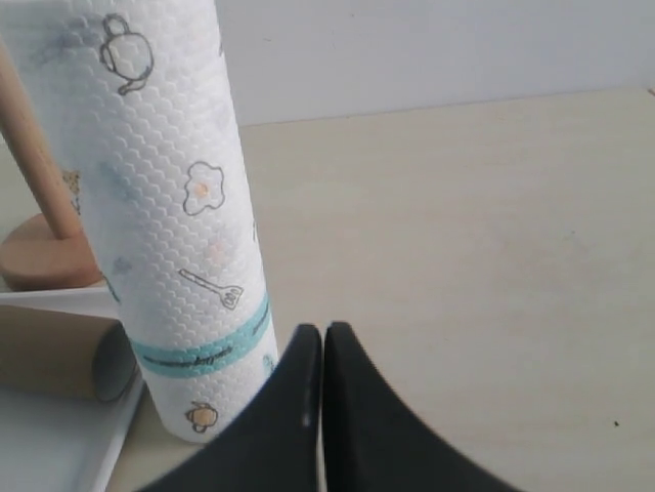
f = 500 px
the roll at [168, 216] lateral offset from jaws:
2.6 inches to the left
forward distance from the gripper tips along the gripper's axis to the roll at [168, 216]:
4.1 inches
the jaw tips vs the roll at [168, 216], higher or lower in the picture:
lower
